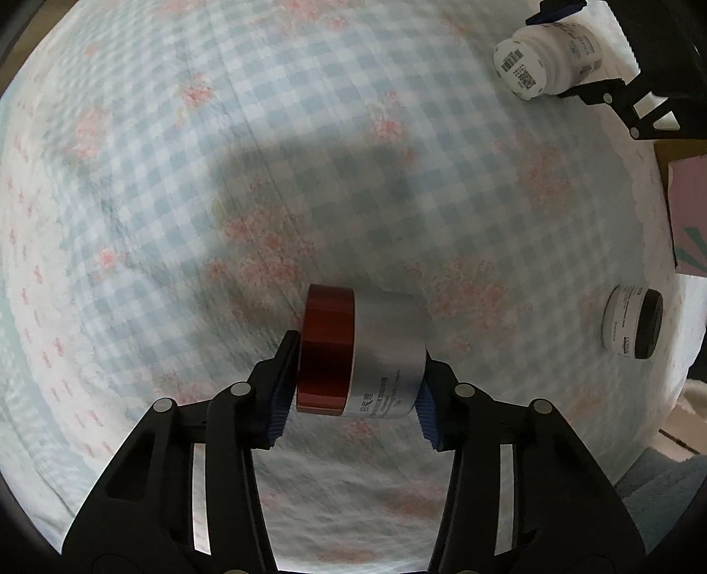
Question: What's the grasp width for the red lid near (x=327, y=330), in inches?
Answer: 0.7in

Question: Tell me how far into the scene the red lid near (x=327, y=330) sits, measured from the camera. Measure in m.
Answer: 0.091m

